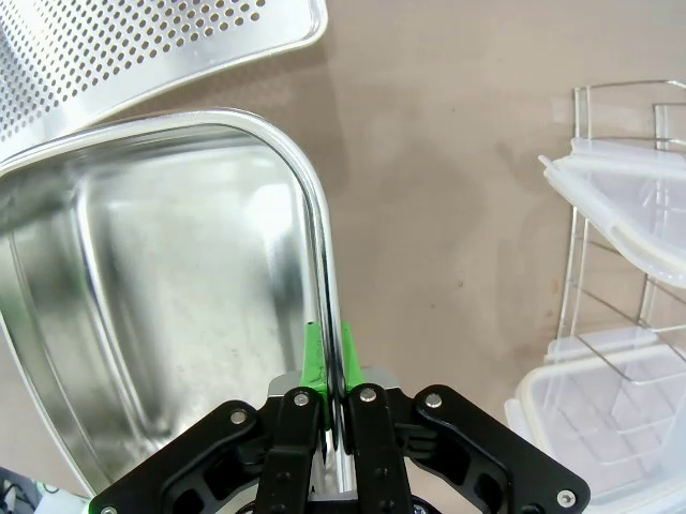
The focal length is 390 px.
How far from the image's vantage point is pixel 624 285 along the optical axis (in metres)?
0.273

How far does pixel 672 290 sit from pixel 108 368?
20.64 inches

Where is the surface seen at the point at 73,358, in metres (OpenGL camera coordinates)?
(-0.228, -0.078, -0.269)

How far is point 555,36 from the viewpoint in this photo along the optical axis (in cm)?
22.1

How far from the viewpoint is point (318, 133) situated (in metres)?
0.252

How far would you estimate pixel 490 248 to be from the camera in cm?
27.0

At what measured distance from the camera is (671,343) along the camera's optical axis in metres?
0.288

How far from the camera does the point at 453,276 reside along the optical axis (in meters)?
0.278

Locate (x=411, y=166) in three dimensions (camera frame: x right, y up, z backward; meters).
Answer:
(0.046, 0.067, -0.256)

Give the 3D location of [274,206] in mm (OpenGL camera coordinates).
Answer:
(-45, 40, -256)

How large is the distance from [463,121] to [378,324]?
160 millimetres

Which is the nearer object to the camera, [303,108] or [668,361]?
[303,108]

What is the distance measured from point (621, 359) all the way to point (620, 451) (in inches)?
6.02

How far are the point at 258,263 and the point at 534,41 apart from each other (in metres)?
0.257

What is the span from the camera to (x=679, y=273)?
0.373ft

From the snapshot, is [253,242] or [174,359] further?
[174,359]

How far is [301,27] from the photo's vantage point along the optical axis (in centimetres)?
22.7

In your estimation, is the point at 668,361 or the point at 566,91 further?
the point at 668,361

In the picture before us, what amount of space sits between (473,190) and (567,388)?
0.204 metres

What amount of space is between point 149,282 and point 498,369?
0.290 metres

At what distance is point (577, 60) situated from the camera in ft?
0.737
